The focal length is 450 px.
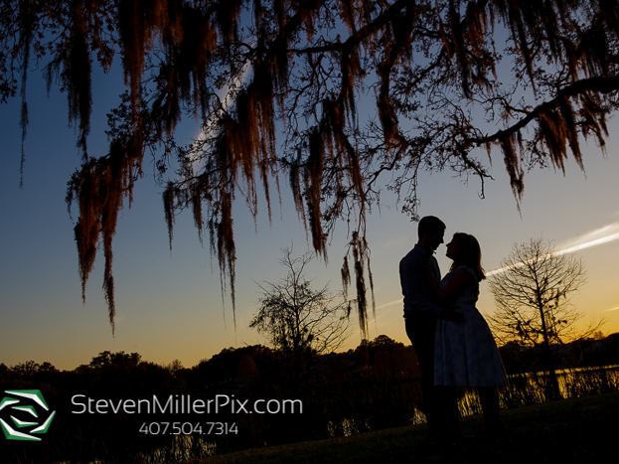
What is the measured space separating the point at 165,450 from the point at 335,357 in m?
7.08

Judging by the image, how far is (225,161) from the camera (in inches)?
229

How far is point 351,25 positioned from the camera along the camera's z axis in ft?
16.6

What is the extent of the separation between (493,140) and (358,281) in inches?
125

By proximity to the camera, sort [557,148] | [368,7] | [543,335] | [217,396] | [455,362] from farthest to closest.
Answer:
[543,335] → [217,396] → [557,148] → [368,7] → [455,362]

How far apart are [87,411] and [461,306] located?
700 cm

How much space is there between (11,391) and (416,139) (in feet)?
25.7

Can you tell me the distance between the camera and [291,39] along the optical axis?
5824 millimetres

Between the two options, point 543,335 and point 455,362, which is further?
point 543,335

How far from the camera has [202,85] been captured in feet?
16.5

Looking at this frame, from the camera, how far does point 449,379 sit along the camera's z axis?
3.01 meters

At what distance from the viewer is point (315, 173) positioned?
634 cm

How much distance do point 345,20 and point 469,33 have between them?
68.8 inches

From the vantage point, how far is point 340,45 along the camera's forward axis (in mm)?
6384

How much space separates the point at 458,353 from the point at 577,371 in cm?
1014

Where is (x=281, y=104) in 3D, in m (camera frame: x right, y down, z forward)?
(-0.34, -1.55, 5.48)

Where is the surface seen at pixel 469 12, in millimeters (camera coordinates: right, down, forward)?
(1981, -2724, 5640)

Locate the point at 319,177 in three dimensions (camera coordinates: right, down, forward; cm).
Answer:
(14, -77, 637)

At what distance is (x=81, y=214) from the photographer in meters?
4.91

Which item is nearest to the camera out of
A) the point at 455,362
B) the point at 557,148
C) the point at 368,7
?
the point at 455,362

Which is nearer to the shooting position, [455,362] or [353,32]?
[455,362]

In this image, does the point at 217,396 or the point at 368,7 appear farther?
the point at 217,396

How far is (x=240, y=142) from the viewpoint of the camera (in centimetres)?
545
